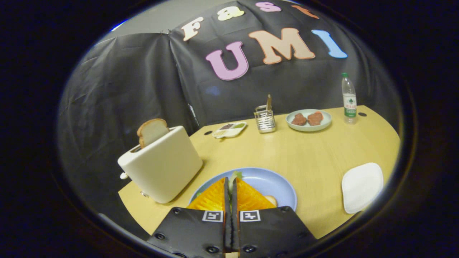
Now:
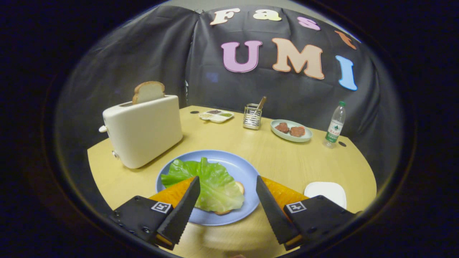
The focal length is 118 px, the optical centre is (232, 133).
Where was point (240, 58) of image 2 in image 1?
[230, 64]
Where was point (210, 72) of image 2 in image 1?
[208, 88]
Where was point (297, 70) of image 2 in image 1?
[288, 57]
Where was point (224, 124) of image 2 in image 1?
[240, 136]
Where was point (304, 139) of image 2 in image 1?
[326, 124]
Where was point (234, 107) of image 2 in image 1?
[245, 114]
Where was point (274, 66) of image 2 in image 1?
[264, 60]
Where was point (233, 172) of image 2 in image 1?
[261, 187]
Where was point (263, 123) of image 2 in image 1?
[278, 122]
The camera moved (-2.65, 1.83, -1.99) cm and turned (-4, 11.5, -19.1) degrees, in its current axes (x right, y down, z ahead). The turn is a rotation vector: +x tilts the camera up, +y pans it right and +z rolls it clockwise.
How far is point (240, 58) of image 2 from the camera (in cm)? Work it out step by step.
Match in image 1: (230, 64)
Lens distortion: too large to triangulate
Depth by eye ≈ 69.4 cm
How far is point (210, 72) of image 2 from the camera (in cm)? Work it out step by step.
Match in image 1: (208, 88)
Lens distortion: too large to triangulate
Depth by eye ≈ 82.1 cm
